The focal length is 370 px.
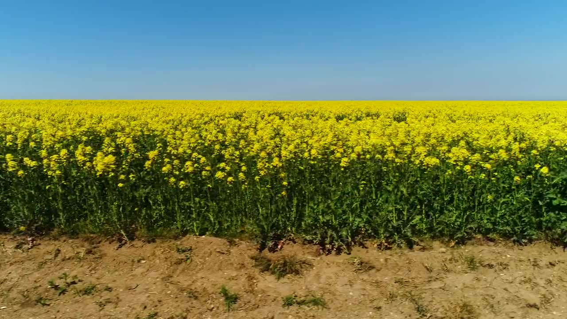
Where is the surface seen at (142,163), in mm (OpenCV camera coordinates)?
(-2475, 66, 6590)

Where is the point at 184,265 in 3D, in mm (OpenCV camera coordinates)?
(-1276, 1368, 4848)

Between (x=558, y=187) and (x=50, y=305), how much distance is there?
6.53m

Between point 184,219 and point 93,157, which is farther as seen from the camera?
point 93,157

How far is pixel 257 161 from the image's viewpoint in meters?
6.30

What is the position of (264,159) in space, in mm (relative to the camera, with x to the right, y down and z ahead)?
(-305, 4, 5930)

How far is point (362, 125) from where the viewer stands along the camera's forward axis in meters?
10.4

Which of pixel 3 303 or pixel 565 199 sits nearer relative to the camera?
pixel 3 303

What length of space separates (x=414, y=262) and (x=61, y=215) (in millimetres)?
5138

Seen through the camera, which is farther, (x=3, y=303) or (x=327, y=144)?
(x=327, y=144)

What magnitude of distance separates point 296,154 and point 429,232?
8.01 ft

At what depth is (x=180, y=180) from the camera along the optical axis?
233 inches

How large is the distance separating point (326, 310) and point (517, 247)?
9.48ft

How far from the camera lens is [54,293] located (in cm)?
436

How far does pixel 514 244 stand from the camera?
16.5 ft

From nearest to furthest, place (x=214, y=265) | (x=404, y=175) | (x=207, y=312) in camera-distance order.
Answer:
(x=207, y=312)
(x=214, y=265)
(x=404, y=175)

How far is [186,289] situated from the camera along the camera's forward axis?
435 centimetres

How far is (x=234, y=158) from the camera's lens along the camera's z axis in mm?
6441

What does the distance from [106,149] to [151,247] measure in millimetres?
2638

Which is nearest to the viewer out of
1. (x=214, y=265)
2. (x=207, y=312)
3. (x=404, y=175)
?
(x=207, y=312)

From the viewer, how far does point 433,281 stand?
4.37 meters

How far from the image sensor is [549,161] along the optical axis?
18.5ft

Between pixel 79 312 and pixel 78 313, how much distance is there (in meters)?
0.02
